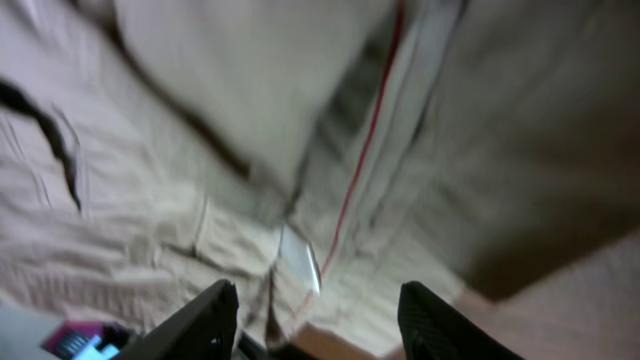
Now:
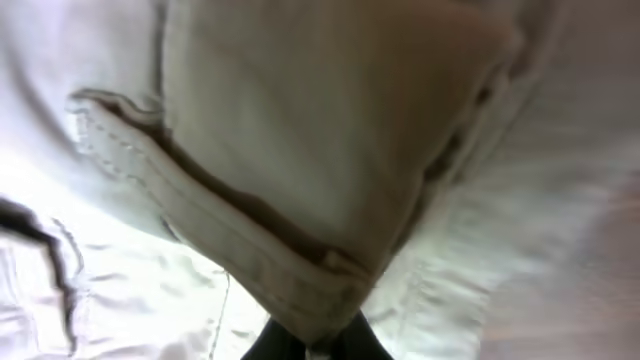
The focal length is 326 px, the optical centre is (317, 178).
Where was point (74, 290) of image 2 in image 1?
[77, 161]
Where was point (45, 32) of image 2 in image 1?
out of view
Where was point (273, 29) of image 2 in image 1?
out of view
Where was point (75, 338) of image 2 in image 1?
[83, 202]
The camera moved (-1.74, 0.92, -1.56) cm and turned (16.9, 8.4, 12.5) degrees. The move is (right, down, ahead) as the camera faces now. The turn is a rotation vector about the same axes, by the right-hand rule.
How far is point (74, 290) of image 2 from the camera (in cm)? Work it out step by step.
Same point in image 1: (77, 161)
Lens distortion: small
With the camera's turn undone = (77, 161) rotated by (-16.9, -8.4, -12.5) degrees = (-10, 333)
Parallax in x = -10 - 74 = -84 px
Pixels from centre = -10 - 317 = -327 px
Depth = (focal length * move right - pixels from centre * move ahead) / parallax = (326 * (-1.74) - (-327) * (-1.56)) / (-84) = (-567.24 - 510.12) / (-84) = -1077.36 / (-84) = 12.8 cm
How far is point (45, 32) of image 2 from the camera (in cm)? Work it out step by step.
Same point in image 1: out of view, so can't triangulate
Depth by eye ≈ 9.3 cm
